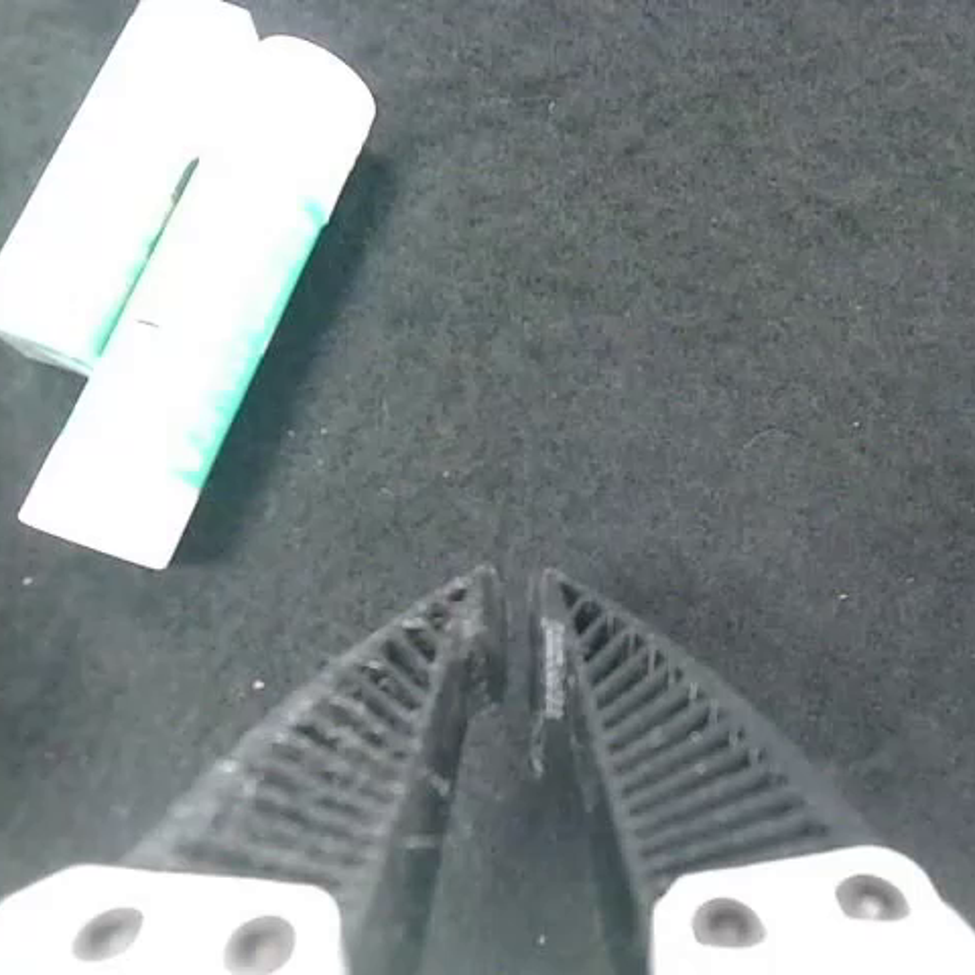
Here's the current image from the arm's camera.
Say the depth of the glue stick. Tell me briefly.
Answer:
Looks like 13.4 centimeters.
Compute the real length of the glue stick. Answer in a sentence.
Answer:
I'd guess 8.2 centimeters.
